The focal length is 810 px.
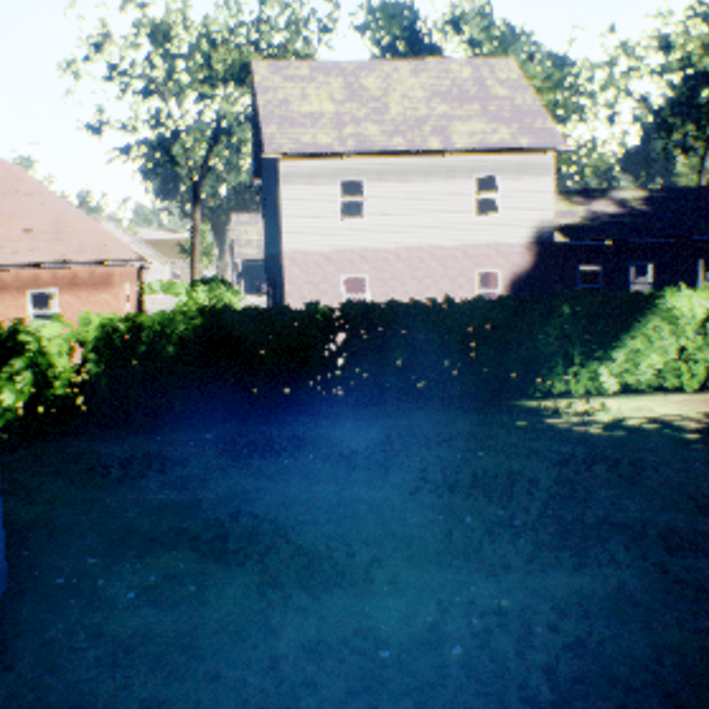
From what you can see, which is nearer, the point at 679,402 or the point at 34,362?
the point at 34,362

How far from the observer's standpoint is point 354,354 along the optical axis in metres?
17.1

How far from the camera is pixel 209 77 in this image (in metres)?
41.2

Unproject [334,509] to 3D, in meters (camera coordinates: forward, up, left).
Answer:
(10.54, -1.99, 0.28)

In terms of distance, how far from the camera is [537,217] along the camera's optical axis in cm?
3055

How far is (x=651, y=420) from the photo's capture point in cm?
1531

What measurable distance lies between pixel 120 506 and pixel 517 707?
6.63 m

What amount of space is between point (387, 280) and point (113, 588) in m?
22.5

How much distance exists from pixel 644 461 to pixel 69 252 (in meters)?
21.6

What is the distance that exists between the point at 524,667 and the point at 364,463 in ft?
21.3

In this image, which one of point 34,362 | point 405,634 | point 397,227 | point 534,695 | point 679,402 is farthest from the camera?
point 397,227

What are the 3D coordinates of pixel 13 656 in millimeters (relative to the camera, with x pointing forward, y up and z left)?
(6785, -2537, 2872)

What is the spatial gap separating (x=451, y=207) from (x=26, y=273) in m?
15.3

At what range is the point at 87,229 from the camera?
28834 millimetres

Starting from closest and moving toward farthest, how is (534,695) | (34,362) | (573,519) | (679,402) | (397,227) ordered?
1. (534,695)
2. (573,519)
3. (34,362)
4. (679,402)
5. (397,227)

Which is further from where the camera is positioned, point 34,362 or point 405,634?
point 34,362

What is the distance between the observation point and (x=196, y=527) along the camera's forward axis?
9987 millimetres

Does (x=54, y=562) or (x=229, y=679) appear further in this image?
(x=54, y=562)

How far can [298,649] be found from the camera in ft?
22.4

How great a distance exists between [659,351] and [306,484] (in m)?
9.32

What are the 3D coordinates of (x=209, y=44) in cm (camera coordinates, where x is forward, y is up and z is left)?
(4238, 1645, 771)

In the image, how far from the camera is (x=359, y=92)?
105 ft

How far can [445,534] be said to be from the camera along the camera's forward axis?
9.40m
